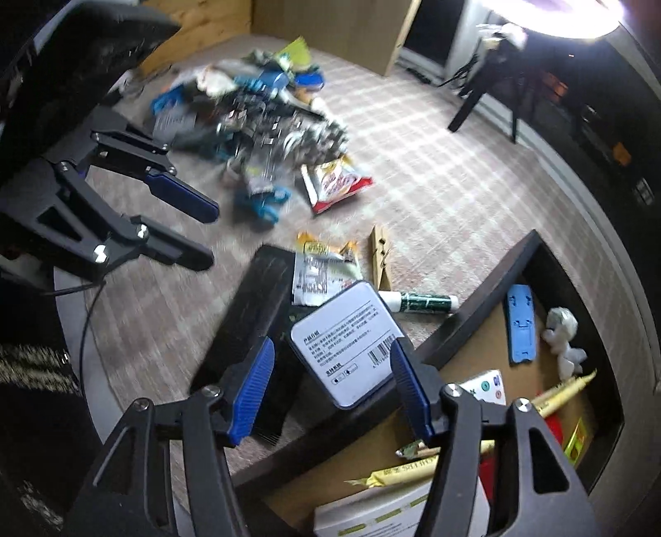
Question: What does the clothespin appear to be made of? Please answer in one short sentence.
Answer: It appears to be made of wood.

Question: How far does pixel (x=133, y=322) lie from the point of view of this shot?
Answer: 18.7 cm

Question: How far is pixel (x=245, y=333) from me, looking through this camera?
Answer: 17.8 cm

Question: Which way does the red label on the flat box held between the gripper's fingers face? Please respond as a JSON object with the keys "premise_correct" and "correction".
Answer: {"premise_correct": false, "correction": "The label on the box is white with dark printed text, not red."}

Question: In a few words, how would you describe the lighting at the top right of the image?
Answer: Very bright and overexposed

